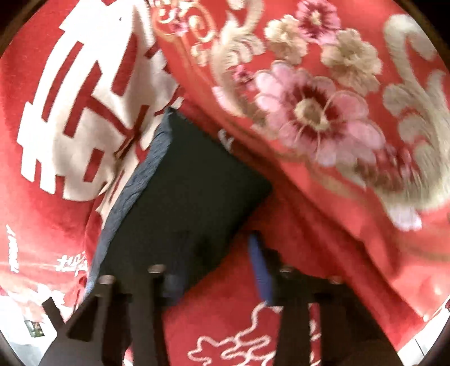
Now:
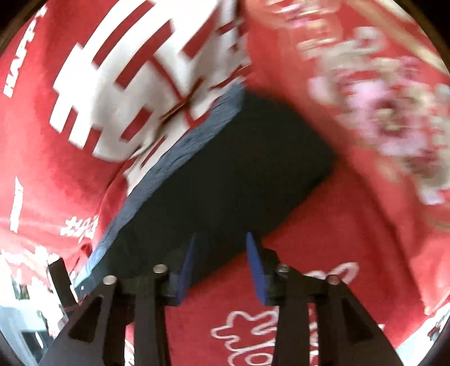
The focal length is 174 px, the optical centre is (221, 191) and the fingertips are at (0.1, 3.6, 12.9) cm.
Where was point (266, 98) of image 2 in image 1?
[196, 118]
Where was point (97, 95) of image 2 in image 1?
[53, 145]
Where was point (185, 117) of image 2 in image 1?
[136, 149]
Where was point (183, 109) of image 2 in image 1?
[134, 142]
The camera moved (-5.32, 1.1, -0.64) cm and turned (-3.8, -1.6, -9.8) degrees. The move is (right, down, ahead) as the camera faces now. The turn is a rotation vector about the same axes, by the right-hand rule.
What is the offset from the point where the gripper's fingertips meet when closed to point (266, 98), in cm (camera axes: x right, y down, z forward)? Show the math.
Same point in image 1: (196, 118)
Lens distortion: too large to triangulate
Depth by eye ≈ 16.2 cm
Right of the camera ≈ 4.8 cm
Down from the camera ≈ -10.0 cm
From the fingertips = (right, down, depth) − fingertips = (4.8, -10.0, 16.2) − (0.1, 3.6, 12.9) = (4.7, -13.6, 3.3) cm
Between the fingers? no
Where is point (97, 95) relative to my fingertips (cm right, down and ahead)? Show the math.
Same point in image 1: (53, 145)
Lens distortion: too large to triangulate
Depth by eye ≈ 14.8 cm
Right of the camera ≈ -15.3 cm
Down from the camera ≈ -11.9 cm
From the fingertips = (right, down, depth) − fingertips = (-15.3, -11.9, 14.8) − (0.1, 3.6, 12.9) = (-15.4, -15.5, 1.9) cm
Between the fingers? no
